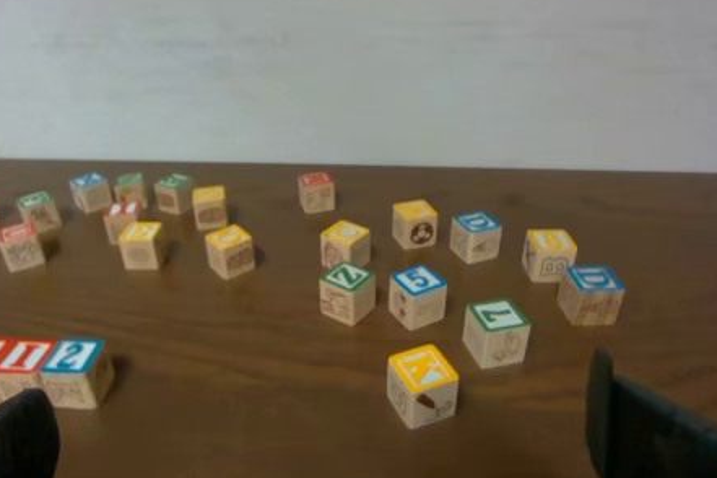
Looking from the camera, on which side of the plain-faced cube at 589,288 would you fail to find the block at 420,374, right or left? Right
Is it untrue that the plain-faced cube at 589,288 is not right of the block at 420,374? Yes
